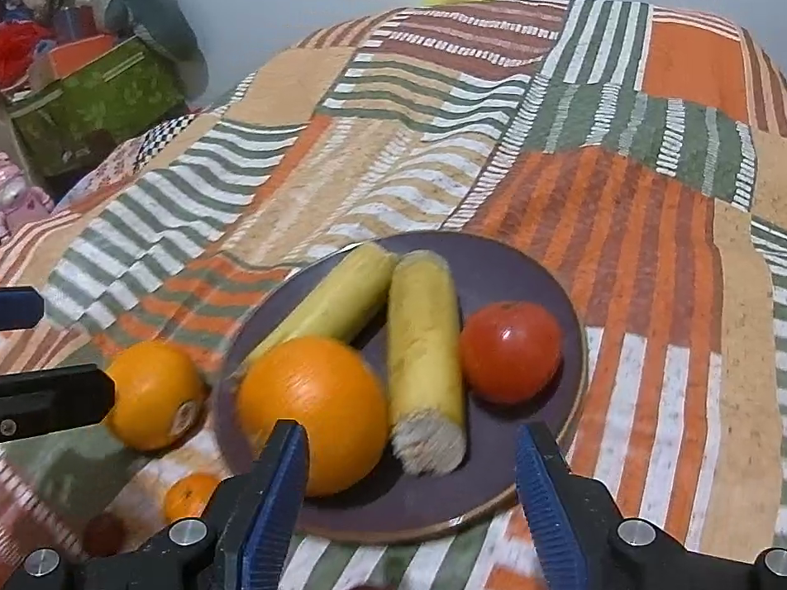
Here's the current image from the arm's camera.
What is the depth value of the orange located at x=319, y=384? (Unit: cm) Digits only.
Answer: 19.4
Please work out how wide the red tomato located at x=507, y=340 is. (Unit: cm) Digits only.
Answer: 4.4
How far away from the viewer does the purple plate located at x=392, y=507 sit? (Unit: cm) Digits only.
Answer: 20.5
